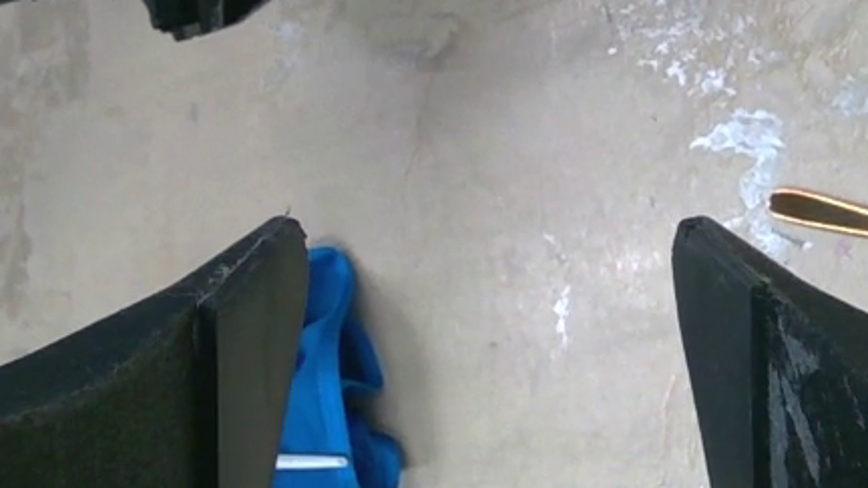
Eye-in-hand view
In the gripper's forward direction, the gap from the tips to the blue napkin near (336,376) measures 6.7 cm.
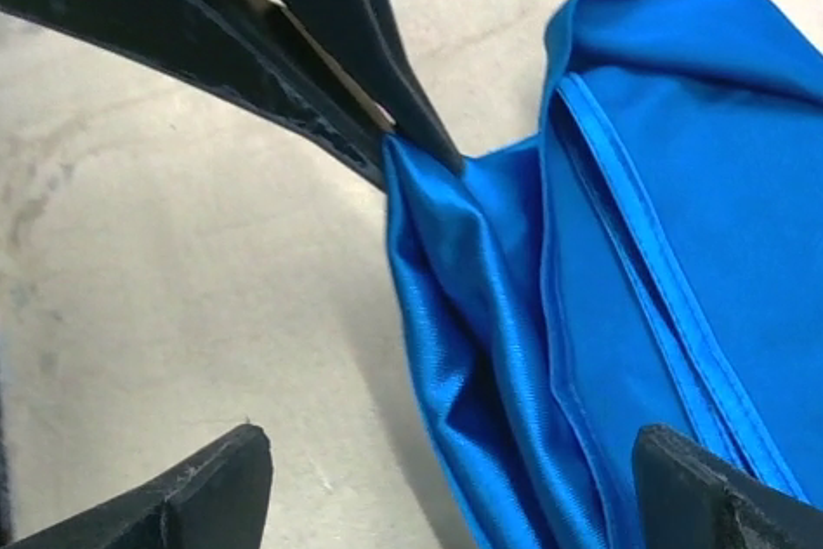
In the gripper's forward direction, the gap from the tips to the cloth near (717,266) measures 5.9 cm.
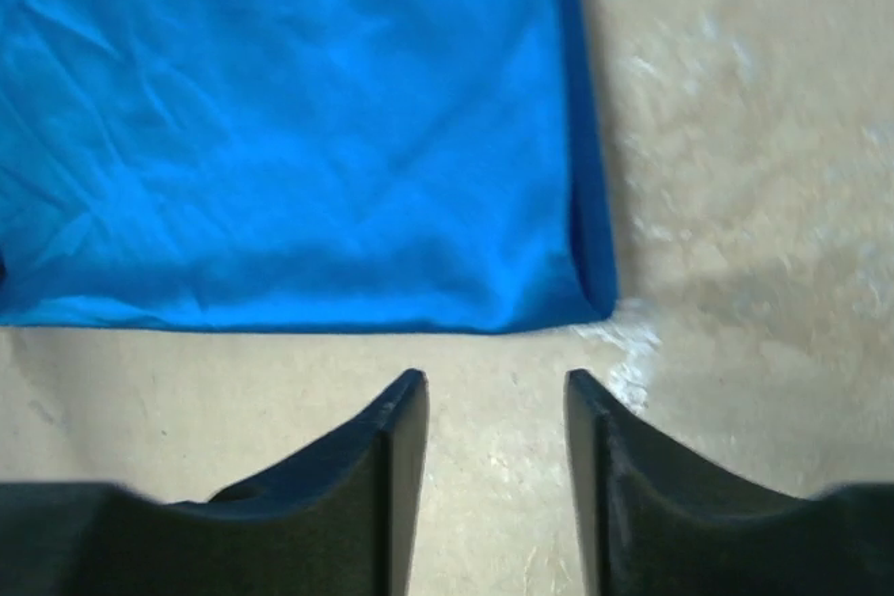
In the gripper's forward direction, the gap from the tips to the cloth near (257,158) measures 12.6 cm.
